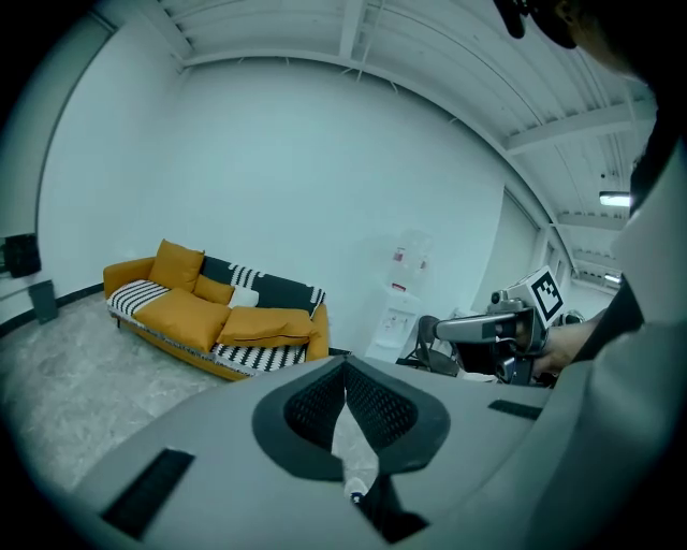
Which is closer: the point at <422, 322>, the point at <258, 317>? Answer: The point at <258, 317>
Answer this for the image: the point at <438, 213> closer to the camera than the point at <258, 168>? (yes/no) Answer: No
how far away is the point at <371, 217> from the camera in this shot
Measure in centimetres. Answer: 127.7 cm
What is the Euclidean distance between the point at <258, 317> and the point at <438, 213>? Measure in centimetres. Answer: 167.2 cm
Say how far the point at <254, 142> is from the point at <258, 168>. Measure in centimetres. Answer: 25.6 cm
In the actual world, the point at <371, 217> is how far from the point at <422, 322>? Measure in centimetres. Answer: 105.8 cm
